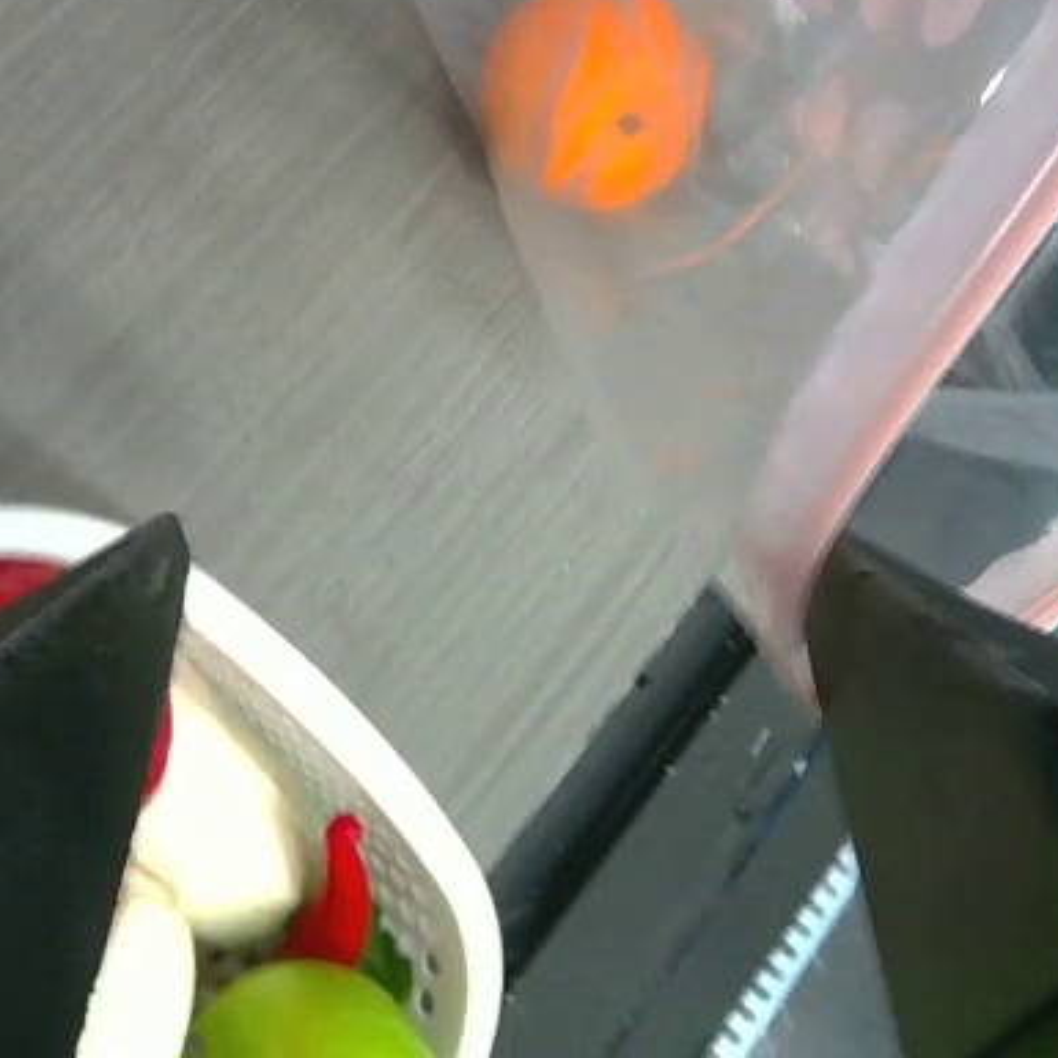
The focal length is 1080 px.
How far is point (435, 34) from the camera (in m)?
0.379
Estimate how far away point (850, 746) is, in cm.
12.8
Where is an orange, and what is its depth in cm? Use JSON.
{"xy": [594, 75], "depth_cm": 34.4}
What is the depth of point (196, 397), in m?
0.348
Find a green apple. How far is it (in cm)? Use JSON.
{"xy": [289, 1009], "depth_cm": 27.8}
